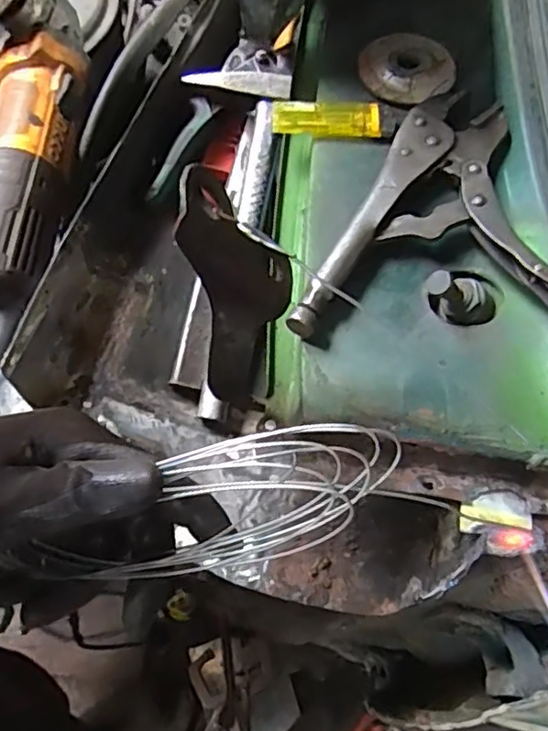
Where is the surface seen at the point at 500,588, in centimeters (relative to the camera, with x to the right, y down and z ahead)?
(13.2, 13.0, 34.7)

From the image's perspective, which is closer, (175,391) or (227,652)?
(175,391)

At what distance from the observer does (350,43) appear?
1.504 feet

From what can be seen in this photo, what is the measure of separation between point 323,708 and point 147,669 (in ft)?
1.184

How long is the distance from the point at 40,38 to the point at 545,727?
22.86 inches

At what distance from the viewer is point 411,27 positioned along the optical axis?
0.456 m

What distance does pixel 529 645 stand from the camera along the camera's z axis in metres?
0.374

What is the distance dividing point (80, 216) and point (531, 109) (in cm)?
30.8

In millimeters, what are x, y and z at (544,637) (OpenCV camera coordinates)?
(179, 179, 388)

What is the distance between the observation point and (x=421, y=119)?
40.8 centimetres

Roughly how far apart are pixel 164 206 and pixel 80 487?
0.945ft

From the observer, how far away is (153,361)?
461 millimetres

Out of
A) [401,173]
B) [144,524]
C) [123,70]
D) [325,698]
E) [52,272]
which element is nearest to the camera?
[144,524]

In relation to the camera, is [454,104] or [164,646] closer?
[454,104]

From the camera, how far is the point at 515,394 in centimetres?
33.4

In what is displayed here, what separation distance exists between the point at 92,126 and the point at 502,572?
430mm

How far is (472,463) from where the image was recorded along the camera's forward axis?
341 mm

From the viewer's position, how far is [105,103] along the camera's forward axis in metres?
0.495

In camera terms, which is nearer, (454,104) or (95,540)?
(95,540)

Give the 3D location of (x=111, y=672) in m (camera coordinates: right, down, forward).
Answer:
(-0.324, 0.614, 1.217)

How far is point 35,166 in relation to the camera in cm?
44.7

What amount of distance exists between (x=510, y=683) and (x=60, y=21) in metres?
0.572

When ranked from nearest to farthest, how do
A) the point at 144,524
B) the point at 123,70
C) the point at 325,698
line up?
1. the point at 144,524
2. the point at 123,70
3. the point at 325,698
